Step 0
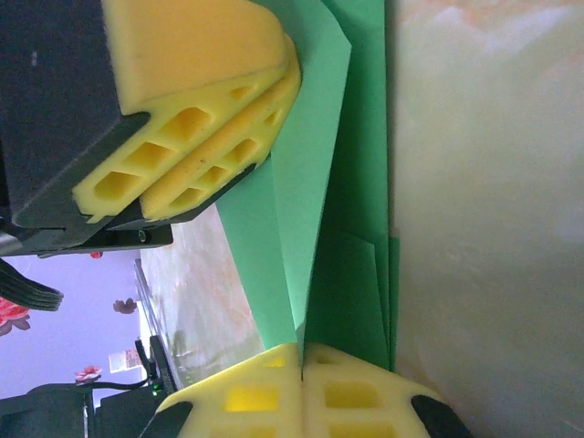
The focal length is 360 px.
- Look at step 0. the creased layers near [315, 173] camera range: 8.8 centimeters
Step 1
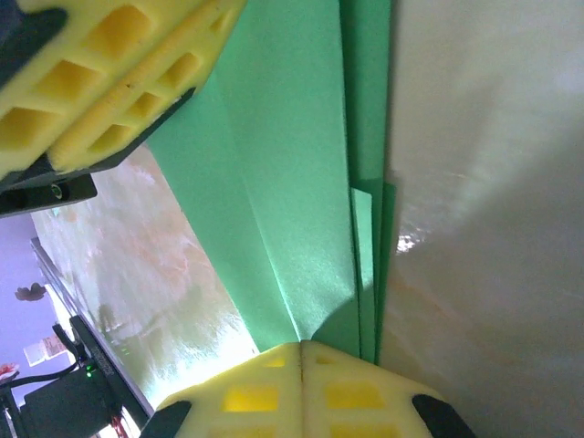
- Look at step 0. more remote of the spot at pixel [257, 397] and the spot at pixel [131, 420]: the spot at pixel [131, 420]
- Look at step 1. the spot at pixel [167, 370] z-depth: 20.3 centimeters
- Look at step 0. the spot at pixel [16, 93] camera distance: 7.2 centimeters
